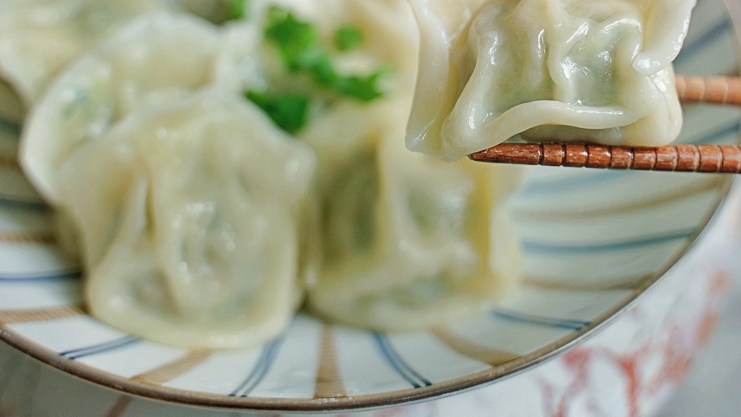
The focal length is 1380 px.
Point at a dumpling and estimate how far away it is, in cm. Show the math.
Position in the image: (549, 38)
Opposite edges: (420, 66), (693, 5)
Size in pixels = √((693 - 420)² + (66 - 5)²) = 280 px
Actual size ≈ 5.0 cm
Depth = focal length × actual size / size in pixels = 1380 × 5.0 / 280 = 24.6 cm
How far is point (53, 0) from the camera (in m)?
0.324
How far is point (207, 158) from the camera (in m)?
0.290
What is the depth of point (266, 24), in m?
0.317
